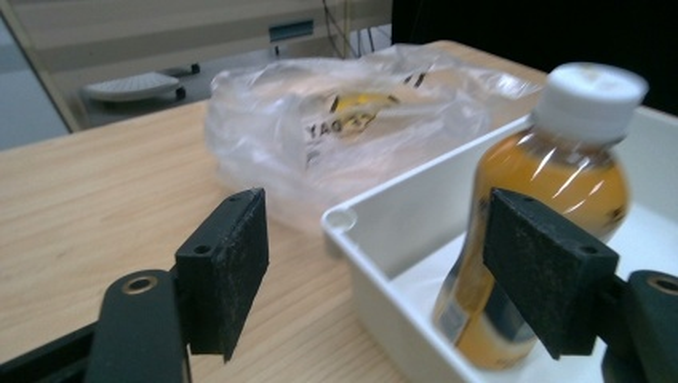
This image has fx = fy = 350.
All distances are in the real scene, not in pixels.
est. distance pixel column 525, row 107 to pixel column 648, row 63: 109.5 cm
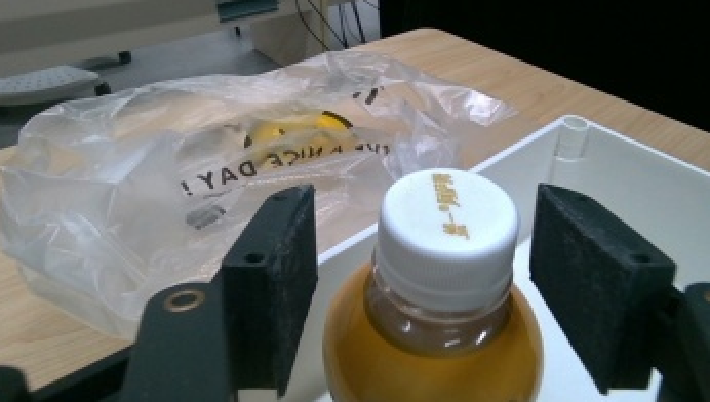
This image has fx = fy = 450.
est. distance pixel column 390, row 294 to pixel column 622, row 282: 3.8 cm
